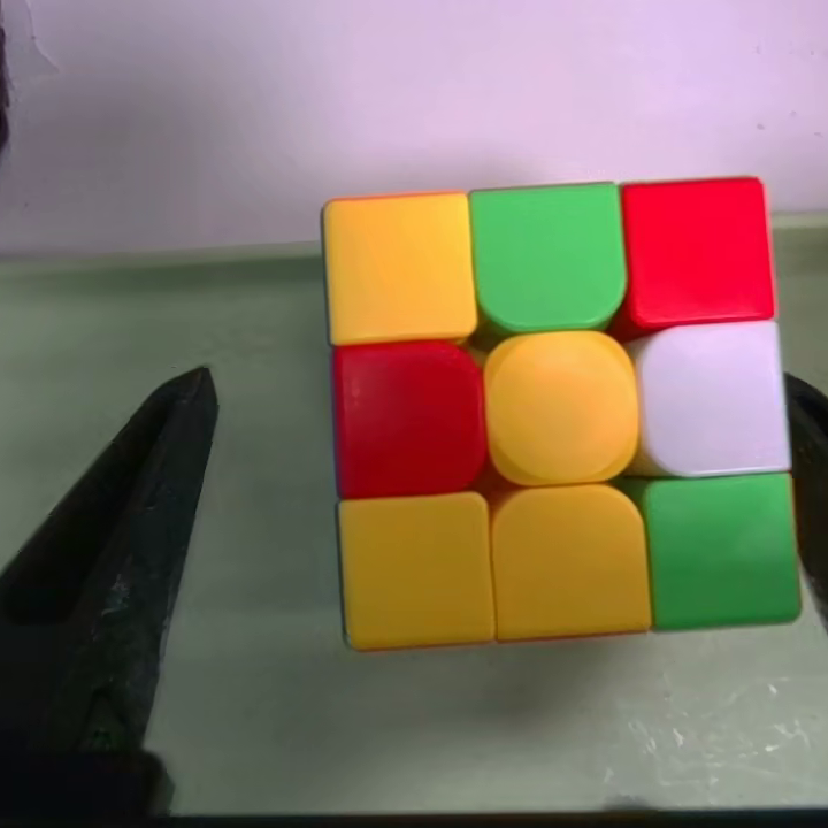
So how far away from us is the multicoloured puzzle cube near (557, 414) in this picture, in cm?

Estimated at 9.1 centimetres.

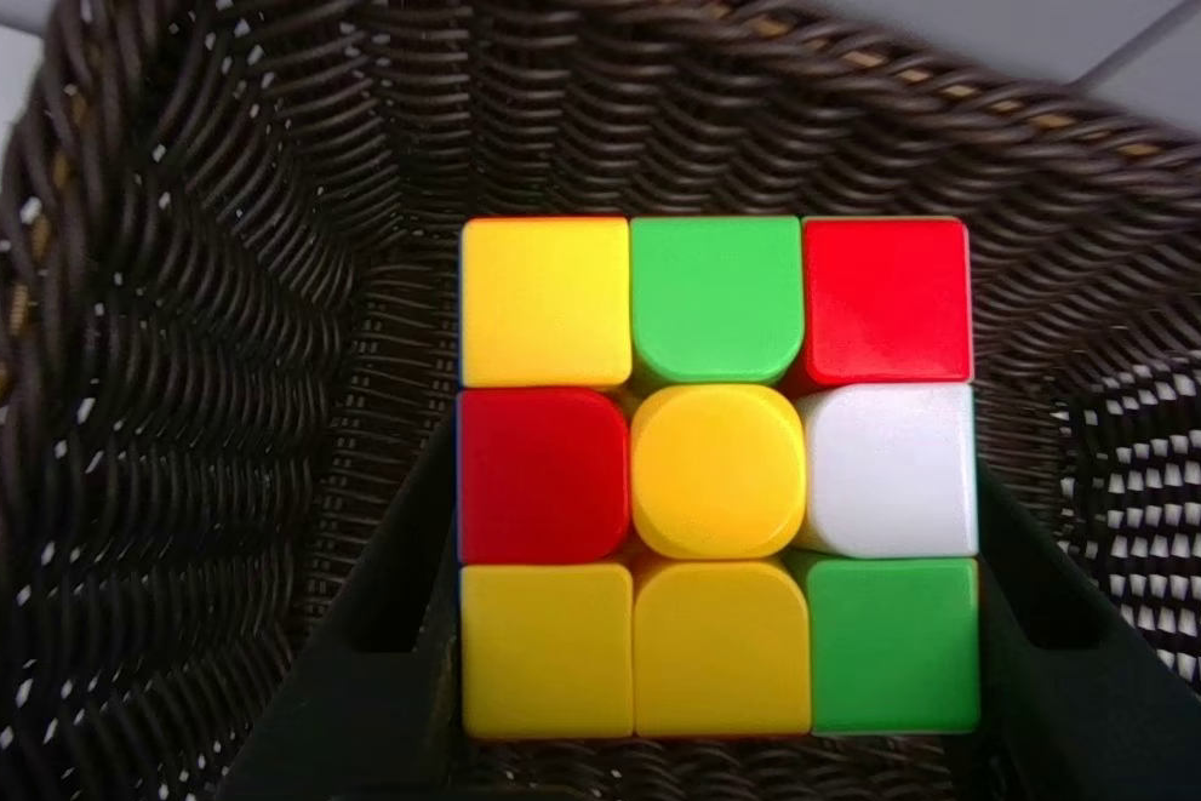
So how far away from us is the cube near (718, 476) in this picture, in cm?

Estimated at 8.1 centimetres.

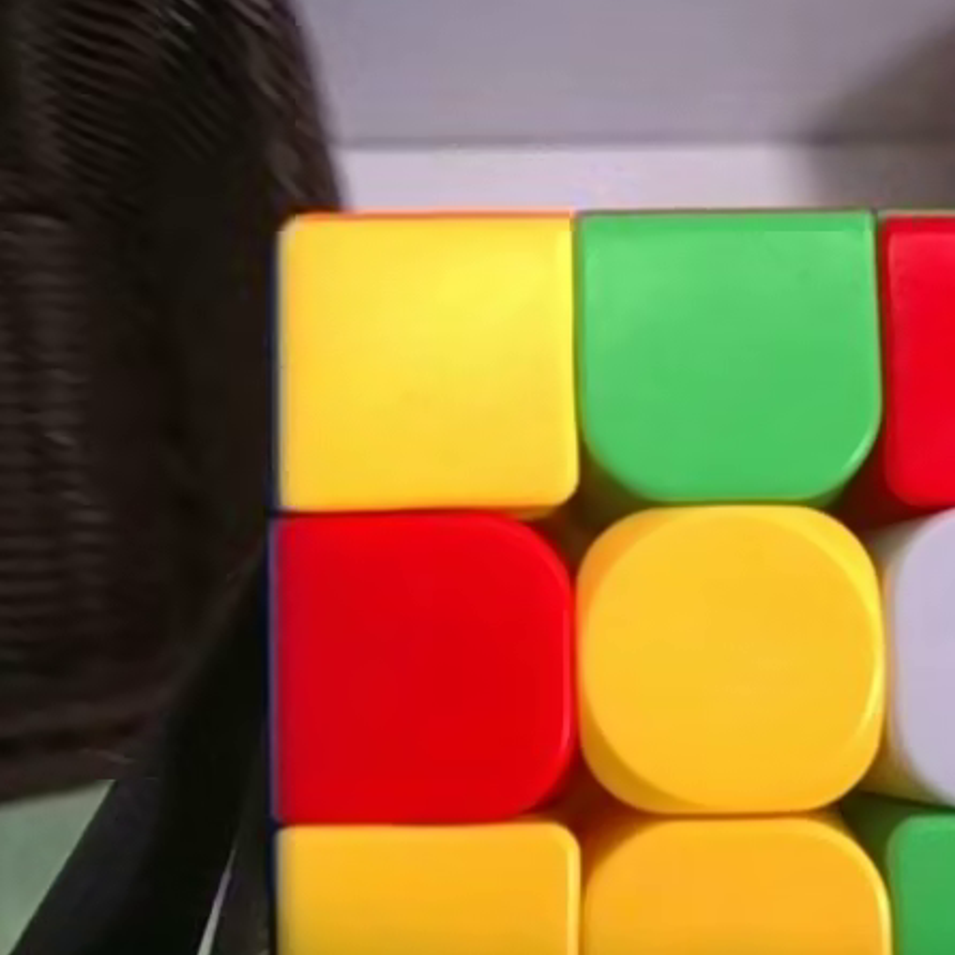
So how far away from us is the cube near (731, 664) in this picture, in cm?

Estimated at 8.1 centimetres.

